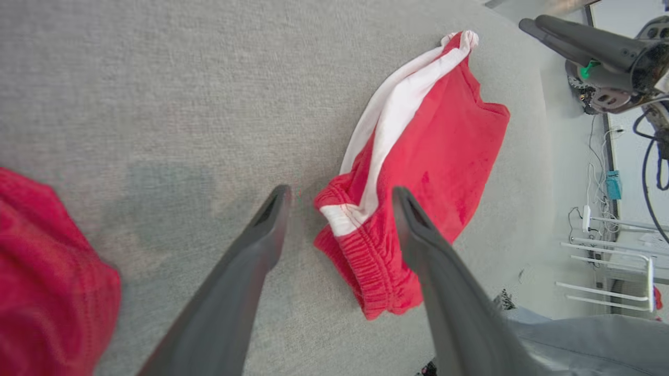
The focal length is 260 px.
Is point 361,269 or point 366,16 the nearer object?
point 361,269

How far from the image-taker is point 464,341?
0.182 feet

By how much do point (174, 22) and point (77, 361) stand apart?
18.2 centimetres

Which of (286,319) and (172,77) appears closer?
(172,77)

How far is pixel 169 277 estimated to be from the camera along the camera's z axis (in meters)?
0.141

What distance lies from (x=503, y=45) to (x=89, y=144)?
56.7cm

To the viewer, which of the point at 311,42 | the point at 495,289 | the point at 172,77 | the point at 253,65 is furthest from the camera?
the point at 495,289

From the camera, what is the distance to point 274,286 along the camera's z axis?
0.175 meters

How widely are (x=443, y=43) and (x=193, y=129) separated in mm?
298

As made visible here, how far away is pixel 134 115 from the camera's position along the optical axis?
0.444 ft

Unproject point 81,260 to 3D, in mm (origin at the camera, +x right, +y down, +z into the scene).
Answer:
(-115, 37, 111)

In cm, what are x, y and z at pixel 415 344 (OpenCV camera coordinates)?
(9.0, 18.1, 27.4)

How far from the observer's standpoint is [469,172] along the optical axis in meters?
0.299

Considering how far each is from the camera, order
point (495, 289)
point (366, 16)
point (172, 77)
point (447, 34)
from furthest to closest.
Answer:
point (495, 289)
point (447, 34)
point (366, 16)
point (172, 77)

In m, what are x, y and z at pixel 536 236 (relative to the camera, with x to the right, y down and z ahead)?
(0.400, 0.114, 0.491)

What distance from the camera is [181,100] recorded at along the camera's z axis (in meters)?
0.148

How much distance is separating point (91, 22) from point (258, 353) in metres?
0.219

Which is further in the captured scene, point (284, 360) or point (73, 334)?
point (284, 360)

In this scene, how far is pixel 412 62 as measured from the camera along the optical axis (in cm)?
26.5

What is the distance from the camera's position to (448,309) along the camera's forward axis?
62 millimetres

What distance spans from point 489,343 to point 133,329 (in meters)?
0.167

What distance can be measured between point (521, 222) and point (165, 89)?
530mm

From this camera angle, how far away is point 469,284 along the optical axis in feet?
0.213
